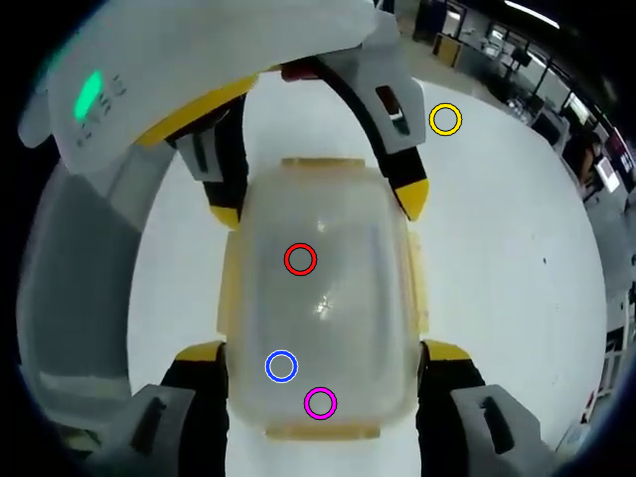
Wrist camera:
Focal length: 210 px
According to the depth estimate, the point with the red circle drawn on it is 134 millimeters from the camera.
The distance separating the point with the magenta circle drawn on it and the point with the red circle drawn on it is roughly 93 millimeters.
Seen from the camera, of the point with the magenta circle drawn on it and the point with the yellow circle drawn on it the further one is the point with the yellow circle drawn on it.
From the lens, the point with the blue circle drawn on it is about 110 millimeters away.
